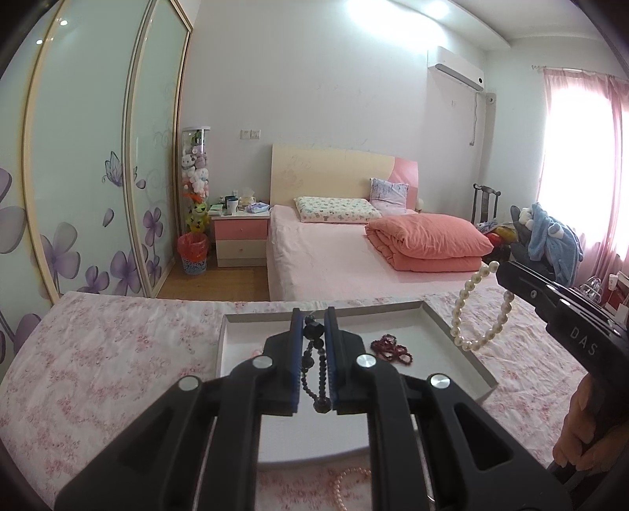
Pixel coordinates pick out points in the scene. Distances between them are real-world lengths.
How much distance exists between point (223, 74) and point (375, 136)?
157.0cm

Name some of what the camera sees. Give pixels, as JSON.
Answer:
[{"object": "white tray", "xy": [452, 338]}, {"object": "black bead bracelet", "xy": [315, 366]}, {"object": "dark red bracelet", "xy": [391, 348]}]

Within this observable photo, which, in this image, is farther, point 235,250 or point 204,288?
point 235,250

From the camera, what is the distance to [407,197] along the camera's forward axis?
2.295 metres

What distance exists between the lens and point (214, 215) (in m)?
1.816

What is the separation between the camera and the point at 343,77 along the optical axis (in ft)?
5.967

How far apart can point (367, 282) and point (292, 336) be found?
1.063 m

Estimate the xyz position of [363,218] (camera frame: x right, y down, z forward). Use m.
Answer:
(0.393, -0.297, 1.855)

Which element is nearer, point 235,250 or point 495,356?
point 495,356

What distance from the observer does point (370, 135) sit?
211.6 cm

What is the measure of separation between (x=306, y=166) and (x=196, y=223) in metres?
1.087

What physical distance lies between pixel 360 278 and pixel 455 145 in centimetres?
238.2

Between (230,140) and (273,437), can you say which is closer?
(273,437)

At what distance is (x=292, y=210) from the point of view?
6.640 ft

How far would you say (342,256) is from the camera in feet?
4.420

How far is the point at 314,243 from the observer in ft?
4.817

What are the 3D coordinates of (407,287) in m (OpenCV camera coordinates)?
(0.453, 0.148, 1.107)

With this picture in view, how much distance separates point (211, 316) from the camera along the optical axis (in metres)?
0.357
